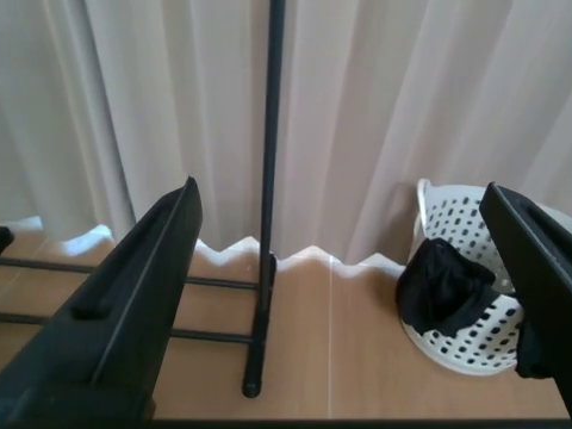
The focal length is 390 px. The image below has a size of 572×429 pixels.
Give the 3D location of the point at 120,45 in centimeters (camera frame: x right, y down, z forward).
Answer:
(-32.7, -33.5, 79.5)

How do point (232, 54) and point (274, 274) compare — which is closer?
point (232, 54)

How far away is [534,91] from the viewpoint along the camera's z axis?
2.589 feet

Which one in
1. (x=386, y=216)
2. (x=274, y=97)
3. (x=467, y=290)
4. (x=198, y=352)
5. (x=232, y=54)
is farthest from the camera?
(x=386, y=216)

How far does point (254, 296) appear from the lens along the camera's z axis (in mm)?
1085

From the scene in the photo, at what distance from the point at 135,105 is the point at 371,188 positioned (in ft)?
1.908

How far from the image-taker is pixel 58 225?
112.9 cm

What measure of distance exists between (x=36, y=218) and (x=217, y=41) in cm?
82.5

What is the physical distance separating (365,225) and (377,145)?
0.258 m

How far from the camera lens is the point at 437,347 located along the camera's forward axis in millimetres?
899

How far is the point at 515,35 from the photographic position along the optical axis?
71.3 centimetres

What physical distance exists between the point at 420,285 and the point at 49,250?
3.379 feet

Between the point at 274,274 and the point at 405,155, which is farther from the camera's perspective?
the point at 274,274

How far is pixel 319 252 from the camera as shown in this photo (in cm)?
120.9

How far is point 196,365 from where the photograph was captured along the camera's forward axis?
918 millimetres

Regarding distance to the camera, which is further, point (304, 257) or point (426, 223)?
point (304, 257)

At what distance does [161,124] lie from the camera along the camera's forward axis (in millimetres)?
944

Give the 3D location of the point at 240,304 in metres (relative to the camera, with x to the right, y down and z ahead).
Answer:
(-0.122, 0.242, 1.061)

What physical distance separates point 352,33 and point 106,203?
738 millimetres

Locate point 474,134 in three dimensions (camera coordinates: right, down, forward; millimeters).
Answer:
(434, -185, 867)

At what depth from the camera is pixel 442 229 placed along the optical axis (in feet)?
3.461

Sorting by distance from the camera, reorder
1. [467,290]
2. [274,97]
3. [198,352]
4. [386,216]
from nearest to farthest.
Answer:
[274,97] → [467,290] → [198,352] → [386,216]

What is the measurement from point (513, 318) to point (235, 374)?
61.1 cm
